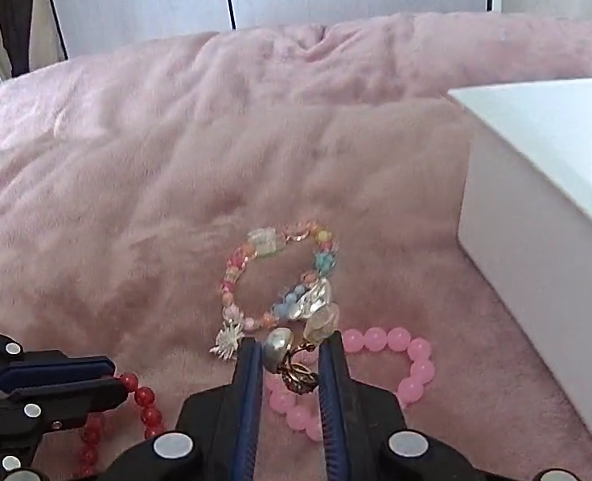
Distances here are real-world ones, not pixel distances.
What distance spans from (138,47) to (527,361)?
0.544 m

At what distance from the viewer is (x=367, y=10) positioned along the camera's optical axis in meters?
1.553

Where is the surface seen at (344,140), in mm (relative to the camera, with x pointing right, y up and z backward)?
(38, 77, -375)

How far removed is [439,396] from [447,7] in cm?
165.9

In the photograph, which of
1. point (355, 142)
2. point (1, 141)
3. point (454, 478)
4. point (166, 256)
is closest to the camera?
point (454, 478)

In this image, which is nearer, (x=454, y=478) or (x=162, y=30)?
(x=454, y=478)

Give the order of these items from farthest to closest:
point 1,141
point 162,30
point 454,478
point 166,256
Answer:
point 162,30
point 1,141
point 166,256
point 454,478

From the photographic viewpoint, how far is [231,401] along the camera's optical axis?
0.306 feet

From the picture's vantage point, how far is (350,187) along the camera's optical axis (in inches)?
13.20

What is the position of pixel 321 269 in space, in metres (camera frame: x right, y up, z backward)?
(0.015, -0.017, -0.287)

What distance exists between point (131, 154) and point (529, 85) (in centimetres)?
30.3

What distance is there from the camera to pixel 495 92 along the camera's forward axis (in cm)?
23.9

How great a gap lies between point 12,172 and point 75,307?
19.4 cm

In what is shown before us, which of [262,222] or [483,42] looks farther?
[483,42]

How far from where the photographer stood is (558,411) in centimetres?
20.0

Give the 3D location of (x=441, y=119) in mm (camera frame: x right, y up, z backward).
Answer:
(122, 100, -390)

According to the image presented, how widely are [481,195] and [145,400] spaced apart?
20.0 centimetres

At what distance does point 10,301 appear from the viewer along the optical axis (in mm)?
276

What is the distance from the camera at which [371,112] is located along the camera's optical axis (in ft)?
1.329

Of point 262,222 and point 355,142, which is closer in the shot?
point 262,222

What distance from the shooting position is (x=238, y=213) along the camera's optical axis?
0.333 metres

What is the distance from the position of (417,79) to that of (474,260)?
225 mm

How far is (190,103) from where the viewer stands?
453mm
